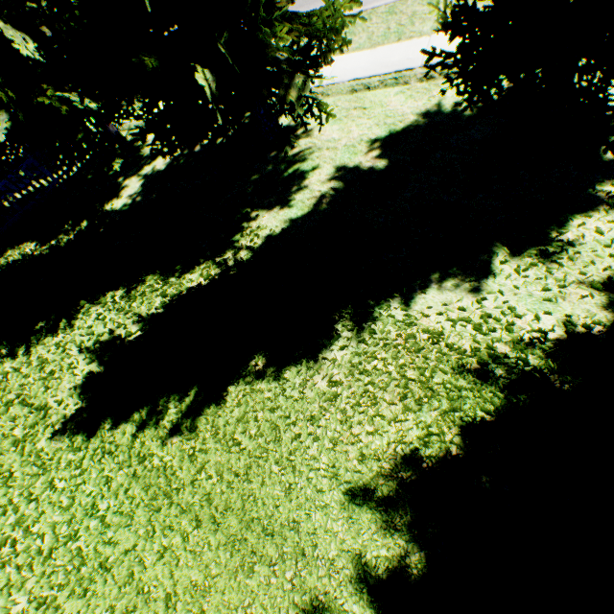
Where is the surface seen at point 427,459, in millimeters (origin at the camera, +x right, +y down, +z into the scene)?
(1176, 1485, 2998)

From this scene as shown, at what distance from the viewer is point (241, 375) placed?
408cm

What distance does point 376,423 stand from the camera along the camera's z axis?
3.33m

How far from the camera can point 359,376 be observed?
3.67m

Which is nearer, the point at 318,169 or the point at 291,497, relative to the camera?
the point at 291,497

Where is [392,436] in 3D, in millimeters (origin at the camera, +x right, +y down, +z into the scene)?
(899, 1360, 3213)

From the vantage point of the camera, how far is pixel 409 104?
20.6 ft

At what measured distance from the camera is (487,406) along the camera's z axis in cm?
295

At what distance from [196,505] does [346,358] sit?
2357 mm

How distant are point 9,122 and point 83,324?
18.7 ft

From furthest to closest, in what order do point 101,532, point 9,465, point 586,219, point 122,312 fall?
1. point 122,312
2. point 9,465
3. point 586,219
4. point 101,532

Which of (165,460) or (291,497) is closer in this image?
(291,497)

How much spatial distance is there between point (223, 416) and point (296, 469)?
118 cm

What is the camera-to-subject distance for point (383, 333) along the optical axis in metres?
3.89

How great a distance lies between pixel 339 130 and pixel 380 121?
889mm

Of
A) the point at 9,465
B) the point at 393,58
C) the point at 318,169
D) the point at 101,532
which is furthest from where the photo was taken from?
the point at 393,58

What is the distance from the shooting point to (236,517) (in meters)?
3.19

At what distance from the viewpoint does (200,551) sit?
3.08m

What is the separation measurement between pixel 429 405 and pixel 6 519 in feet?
18.1

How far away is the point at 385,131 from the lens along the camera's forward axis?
20.2 feet

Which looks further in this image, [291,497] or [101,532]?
[101,532]

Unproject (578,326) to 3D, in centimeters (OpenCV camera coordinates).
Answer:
(296, 21, 334)

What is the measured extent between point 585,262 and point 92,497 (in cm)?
666
